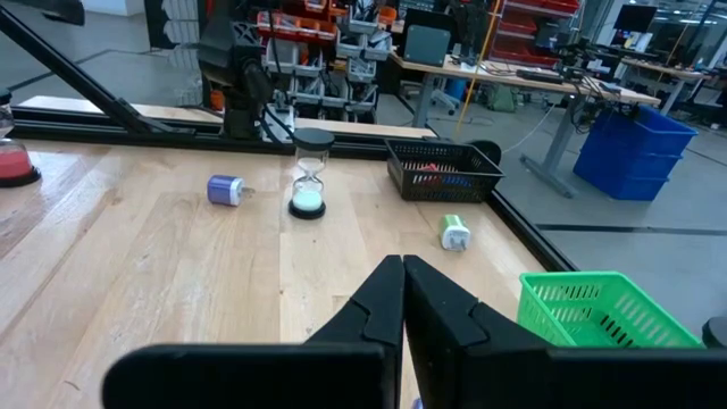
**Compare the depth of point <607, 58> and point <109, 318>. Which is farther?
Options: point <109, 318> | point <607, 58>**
point <607, 58>

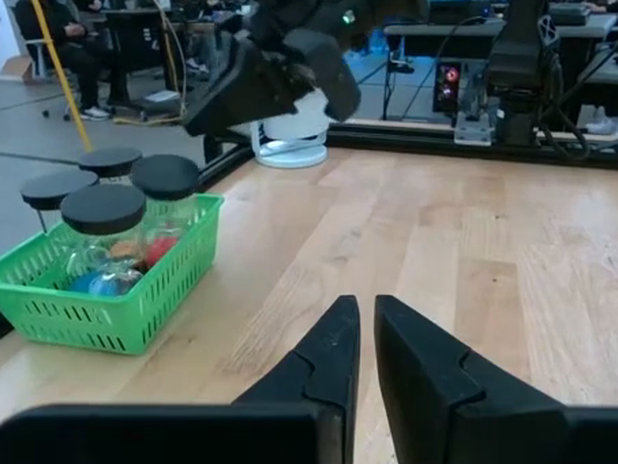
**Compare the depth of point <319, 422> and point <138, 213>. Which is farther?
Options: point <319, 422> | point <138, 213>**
point <138, 213>

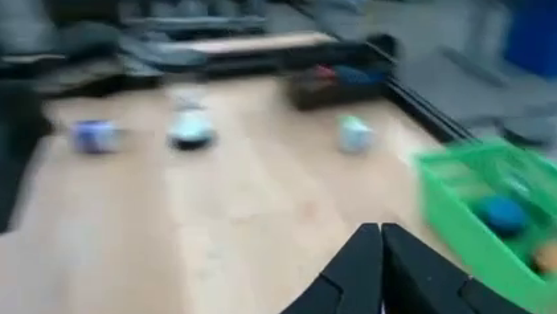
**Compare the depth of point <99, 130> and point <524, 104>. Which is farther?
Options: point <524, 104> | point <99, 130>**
point <524, 104>

